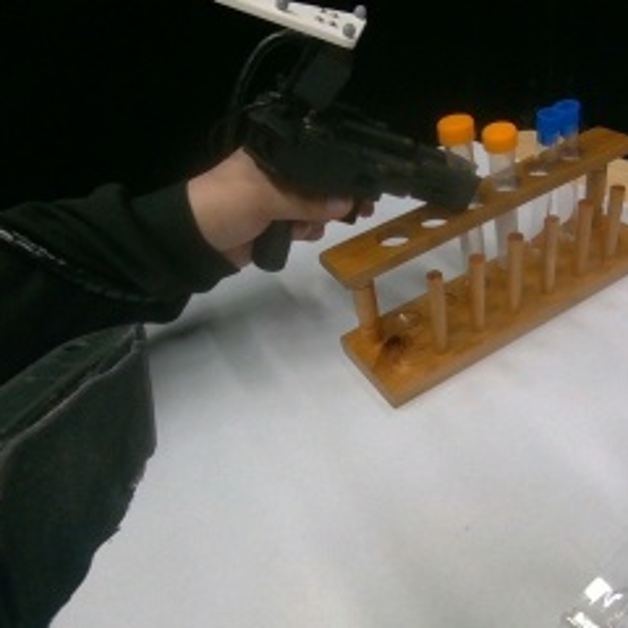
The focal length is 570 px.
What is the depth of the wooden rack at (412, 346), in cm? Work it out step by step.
Actual size ≈ 21.3 cm
Edge pixels: (340, 339), (623, 197)
Apparent size = √((623 − 340)² + (339 − 197)²) = 317 px
Distance from the camera = focal length × actual size ÷ apparent size = 570 × 21.3 ÷ 317 = 38.3 cm
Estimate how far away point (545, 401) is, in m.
0.34
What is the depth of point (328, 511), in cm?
30.5
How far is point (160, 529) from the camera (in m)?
0.31
